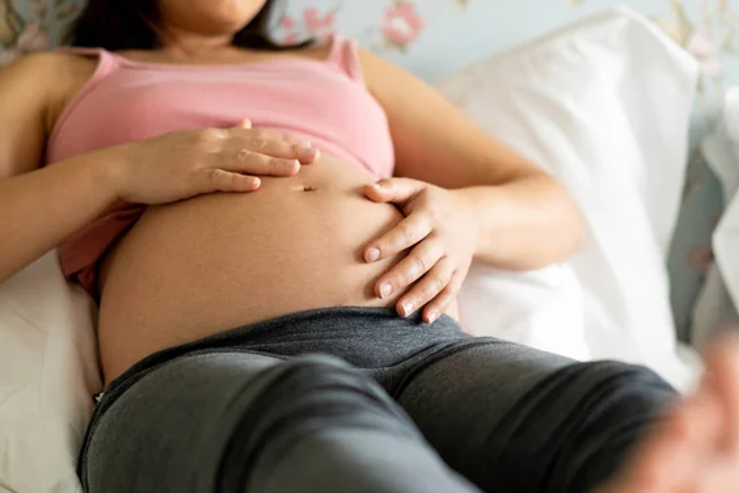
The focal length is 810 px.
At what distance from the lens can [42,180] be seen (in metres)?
0.83

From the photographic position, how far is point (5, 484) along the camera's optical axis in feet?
2.41

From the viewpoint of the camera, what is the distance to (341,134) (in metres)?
0.98

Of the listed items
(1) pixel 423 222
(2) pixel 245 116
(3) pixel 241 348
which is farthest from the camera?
(2) pixel 245 116

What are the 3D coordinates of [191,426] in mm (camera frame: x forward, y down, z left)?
(519, 116, 114)

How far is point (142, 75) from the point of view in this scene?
3.27 ft

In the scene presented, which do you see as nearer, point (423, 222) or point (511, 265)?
point (423, 222)

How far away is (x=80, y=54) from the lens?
1.05 m

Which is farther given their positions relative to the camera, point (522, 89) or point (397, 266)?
point (522, 89)

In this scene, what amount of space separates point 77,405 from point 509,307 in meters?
0.52

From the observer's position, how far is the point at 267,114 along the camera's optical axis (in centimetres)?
96

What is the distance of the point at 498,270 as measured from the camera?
104 cm

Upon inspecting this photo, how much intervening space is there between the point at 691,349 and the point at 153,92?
952mm

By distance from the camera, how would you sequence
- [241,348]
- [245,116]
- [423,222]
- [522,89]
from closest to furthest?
1. [241,348]
2. [423,222]
3. [245,116]
4. [522,89]

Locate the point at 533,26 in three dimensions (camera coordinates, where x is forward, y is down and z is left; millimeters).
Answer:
(1397, -378, -283)

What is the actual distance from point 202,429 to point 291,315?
9.0 inches

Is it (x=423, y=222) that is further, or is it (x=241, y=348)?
(x=423, y=222)

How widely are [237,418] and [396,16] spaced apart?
1.00 m

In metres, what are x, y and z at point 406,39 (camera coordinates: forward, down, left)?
(1.35, -0.34, -0.06)

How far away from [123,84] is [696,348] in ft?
3.20

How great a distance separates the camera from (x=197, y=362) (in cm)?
61

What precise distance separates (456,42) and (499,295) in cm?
53

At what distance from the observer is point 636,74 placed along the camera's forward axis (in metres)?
1.28
